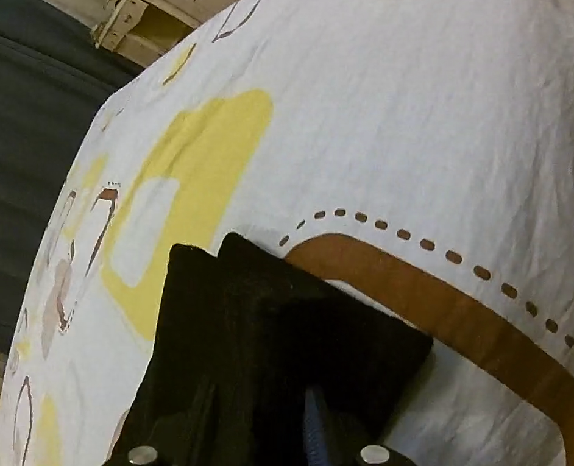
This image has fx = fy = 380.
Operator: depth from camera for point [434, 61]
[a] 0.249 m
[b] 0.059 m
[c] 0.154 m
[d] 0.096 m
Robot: c
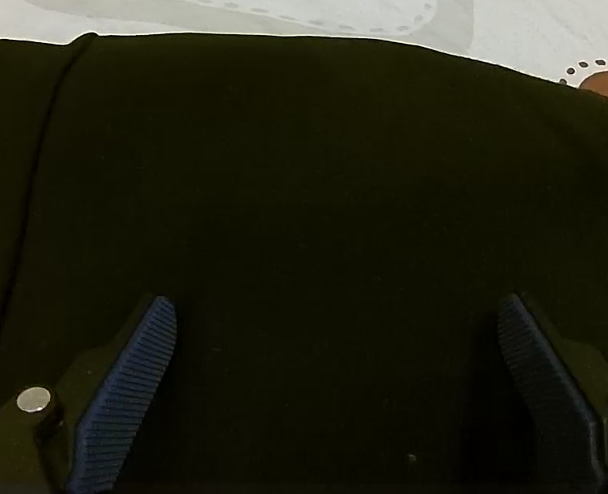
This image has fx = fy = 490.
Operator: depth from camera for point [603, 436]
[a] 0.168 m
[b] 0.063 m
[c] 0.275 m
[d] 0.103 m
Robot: b
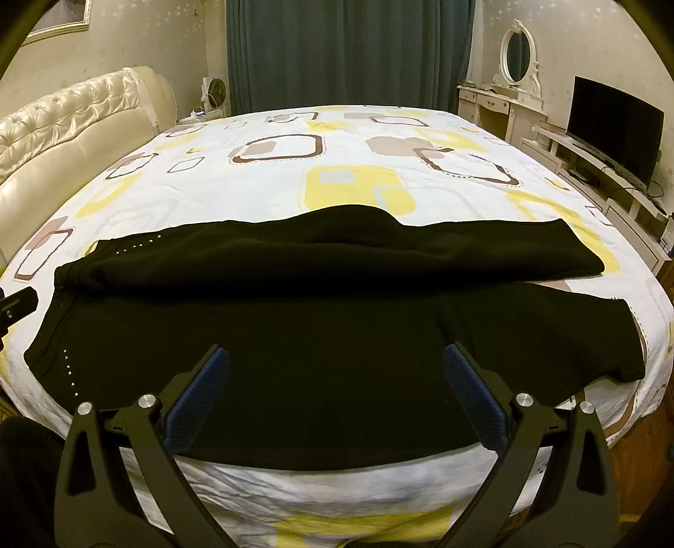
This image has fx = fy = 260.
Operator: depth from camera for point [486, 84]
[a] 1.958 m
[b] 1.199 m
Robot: a
